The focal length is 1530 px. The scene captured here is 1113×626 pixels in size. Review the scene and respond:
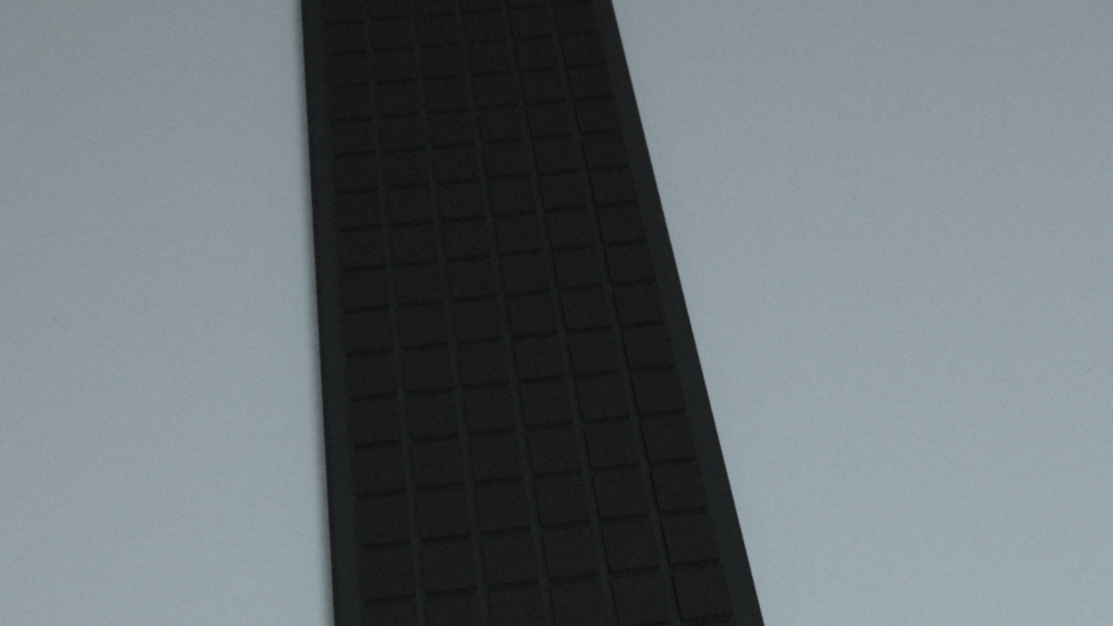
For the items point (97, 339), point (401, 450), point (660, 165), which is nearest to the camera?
point (401, 450)

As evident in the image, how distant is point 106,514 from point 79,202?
14.2 cm

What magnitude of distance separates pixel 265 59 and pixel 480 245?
150 mm

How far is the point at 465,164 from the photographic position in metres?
0.58

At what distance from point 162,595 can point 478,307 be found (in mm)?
143

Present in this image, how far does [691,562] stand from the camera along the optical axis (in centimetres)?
47.7

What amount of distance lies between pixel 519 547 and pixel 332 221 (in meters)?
0.15

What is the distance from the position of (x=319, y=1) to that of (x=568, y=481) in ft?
0.85

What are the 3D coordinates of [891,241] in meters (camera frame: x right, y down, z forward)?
(0.127, -0.027, 0.581)

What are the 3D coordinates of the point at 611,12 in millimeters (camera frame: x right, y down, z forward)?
(23, -126, 640)

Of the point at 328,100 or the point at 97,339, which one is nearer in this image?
the point at 97,339

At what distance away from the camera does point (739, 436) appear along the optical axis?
525 mm

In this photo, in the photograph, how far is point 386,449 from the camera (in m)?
0.50

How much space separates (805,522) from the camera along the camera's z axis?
1.655ft

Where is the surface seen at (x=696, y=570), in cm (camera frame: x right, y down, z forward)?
(4.3, 8.0, 47.4)

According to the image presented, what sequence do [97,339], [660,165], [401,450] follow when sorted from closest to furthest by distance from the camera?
[401,450], [97,339], [660,165]

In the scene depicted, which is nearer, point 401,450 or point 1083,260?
point 401,450

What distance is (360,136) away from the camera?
58.9 cm

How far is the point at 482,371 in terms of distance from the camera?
1.706 ft

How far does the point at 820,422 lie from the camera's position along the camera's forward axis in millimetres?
529

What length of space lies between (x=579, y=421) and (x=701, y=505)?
0.169 ft

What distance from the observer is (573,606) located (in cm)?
46.6

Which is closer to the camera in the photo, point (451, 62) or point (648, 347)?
point (648, 347)
